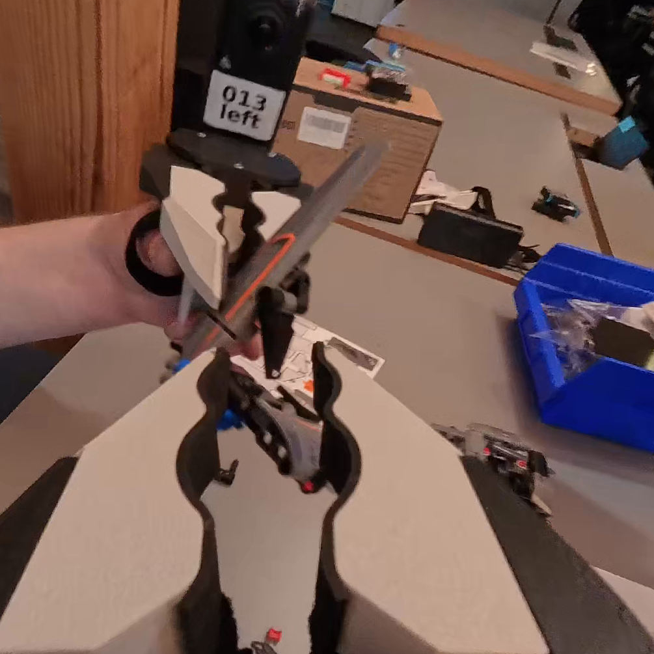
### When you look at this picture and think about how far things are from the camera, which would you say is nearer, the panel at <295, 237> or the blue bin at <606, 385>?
The panel

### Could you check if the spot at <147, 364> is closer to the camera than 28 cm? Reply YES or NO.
NO

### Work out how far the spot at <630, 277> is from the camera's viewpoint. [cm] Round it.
Approximately 68 cm

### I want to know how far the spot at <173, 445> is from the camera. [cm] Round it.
Approximately 9 cm

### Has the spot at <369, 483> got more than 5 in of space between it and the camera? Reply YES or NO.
NO

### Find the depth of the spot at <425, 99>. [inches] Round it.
Approximately 31 in

